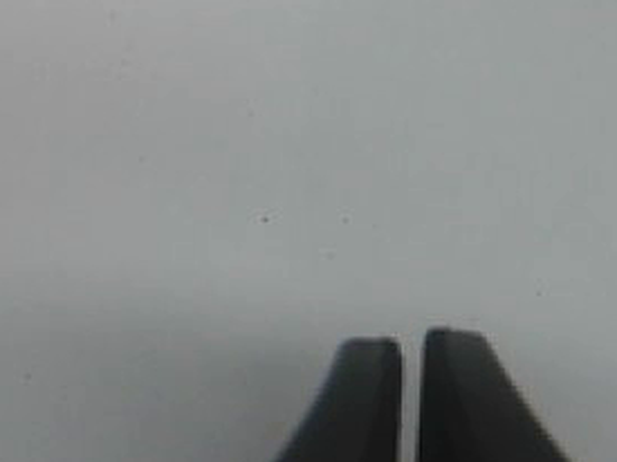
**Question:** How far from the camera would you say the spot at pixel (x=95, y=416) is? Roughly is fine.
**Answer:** 235 mm.

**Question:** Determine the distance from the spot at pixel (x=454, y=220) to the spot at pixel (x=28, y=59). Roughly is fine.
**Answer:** 94 mm.

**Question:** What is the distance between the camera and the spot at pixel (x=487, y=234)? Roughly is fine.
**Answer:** 243 mm.

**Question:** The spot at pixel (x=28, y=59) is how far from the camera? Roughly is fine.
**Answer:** 224 mm.

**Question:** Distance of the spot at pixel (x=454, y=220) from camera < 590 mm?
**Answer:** Yes.

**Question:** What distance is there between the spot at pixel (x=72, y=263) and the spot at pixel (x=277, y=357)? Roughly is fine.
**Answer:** 46 mm.

